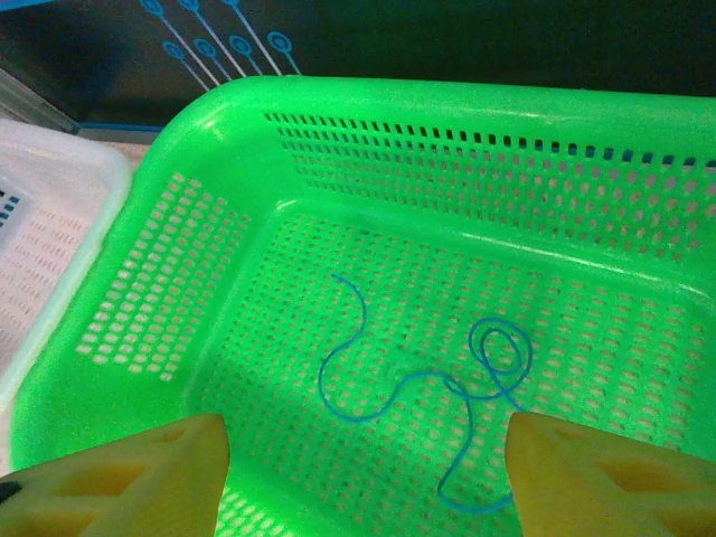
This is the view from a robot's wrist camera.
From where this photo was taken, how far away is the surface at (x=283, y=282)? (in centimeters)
Around 32.1 centimeters
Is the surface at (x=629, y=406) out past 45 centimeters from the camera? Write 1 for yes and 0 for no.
0
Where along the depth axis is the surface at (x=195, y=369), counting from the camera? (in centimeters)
Around 32.1 centimeters
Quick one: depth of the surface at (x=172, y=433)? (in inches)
Around 3.2 inches
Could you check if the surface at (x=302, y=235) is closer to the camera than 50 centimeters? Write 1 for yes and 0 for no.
1
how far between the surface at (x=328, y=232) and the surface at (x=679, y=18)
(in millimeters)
Around 225 millimeters
